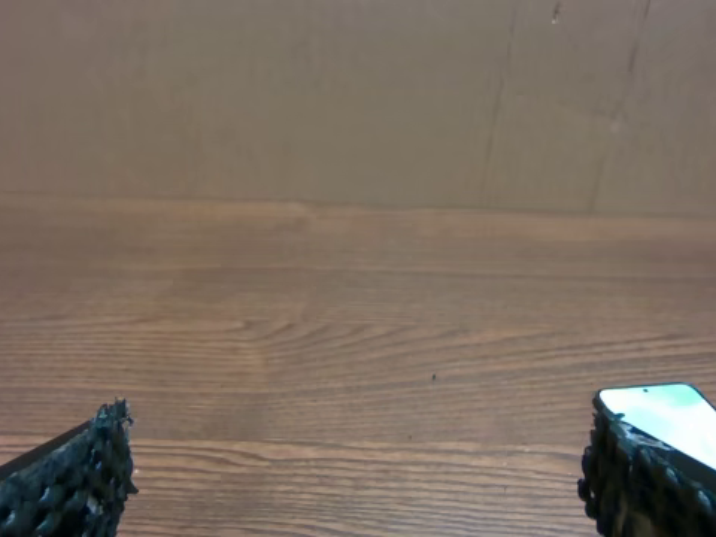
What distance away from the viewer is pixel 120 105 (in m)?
0.569

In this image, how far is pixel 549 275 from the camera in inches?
19.06

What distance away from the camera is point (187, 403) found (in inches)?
12.80

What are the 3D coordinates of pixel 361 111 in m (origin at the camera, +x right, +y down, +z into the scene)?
(0.005, -0.185, 0.569)

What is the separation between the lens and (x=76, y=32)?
1.746 ft

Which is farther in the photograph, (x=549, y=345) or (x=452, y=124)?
(x=452, y=124)

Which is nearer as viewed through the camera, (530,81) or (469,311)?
(469,311)

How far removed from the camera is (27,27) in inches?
20.91

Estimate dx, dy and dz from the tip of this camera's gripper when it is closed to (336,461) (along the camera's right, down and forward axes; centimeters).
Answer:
(-1.3, 8.1, 19.2)

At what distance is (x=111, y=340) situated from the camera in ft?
1.245

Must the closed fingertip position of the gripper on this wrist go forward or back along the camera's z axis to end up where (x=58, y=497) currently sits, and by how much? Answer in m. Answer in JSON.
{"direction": "back", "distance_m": 0.020}

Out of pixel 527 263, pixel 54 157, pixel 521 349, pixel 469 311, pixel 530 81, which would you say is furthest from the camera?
pixel 54 157

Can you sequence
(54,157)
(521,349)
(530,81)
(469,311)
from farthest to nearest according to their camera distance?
(54,157) → (530,81) → (469,311) → (521,349)

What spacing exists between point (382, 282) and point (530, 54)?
0.313 meters

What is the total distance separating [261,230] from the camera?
55.2 cm

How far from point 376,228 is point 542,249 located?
0.612ft

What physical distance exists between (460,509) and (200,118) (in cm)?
50.2

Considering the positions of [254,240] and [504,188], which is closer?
[254,240]

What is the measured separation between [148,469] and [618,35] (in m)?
0.606

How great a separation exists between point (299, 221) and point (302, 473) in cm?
34.4

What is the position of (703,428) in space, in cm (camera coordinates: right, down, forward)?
(22.2, 10.3, 30.4)

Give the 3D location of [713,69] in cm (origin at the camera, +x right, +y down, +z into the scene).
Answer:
(40.7, -22.8, 54.2)

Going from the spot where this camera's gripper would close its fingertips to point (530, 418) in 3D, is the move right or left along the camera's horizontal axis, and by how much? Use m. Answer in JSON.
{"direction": "right", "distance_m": 0.114}

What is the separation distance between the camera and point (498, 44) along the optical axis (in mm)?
532

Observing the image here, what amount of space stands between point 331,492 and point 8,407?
0.224 meters

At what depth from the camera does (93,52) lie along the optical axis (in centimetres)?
54.2

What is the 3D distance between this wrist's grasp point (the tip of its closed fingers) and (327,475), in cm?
20.3
